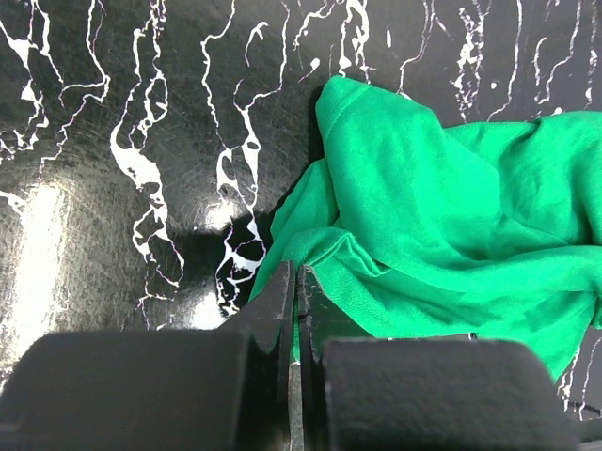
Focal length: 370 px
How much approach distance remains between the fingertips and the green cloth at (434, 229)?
0.05 meters more.

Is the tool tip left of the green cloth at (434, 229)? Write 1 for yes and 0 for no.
1

